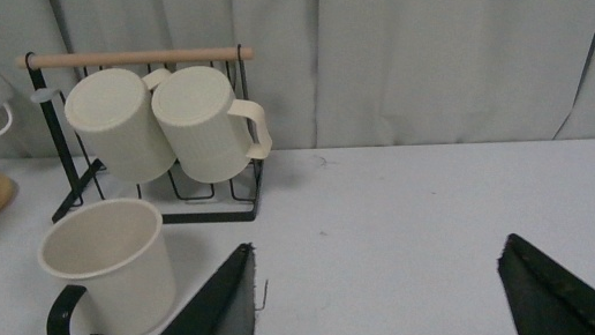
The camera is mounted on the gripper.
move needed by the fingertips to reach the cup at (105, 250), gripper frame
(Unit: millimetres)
Left: 205 millimeters, then down: 222 millimeters, then forward: 237 millimeters.

